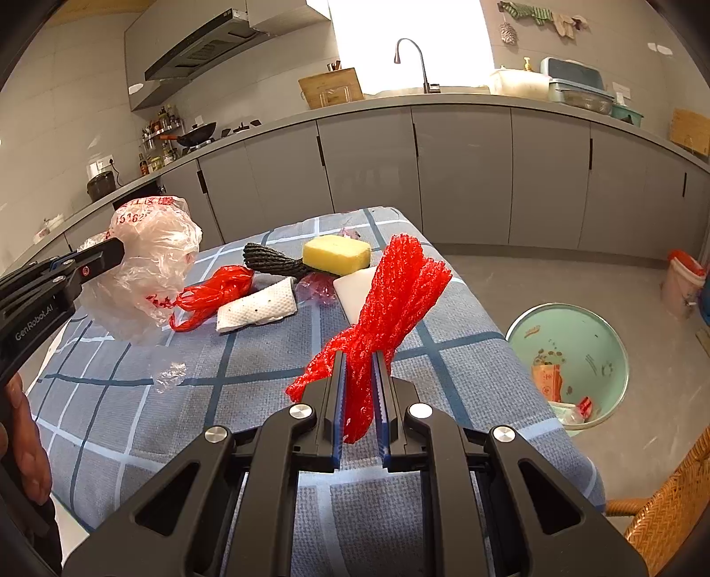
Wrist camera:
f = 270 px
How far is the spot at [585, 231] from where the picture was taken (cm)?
I'd say 96.9cm.
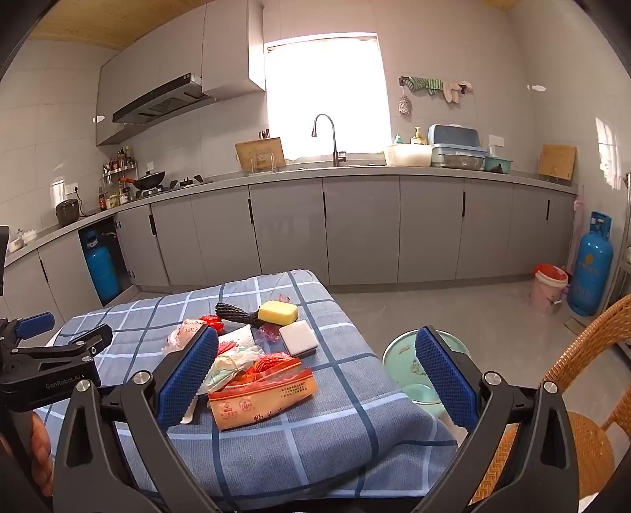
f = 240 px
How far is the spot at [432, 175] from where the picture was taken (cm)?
I'd say 118.6cm.
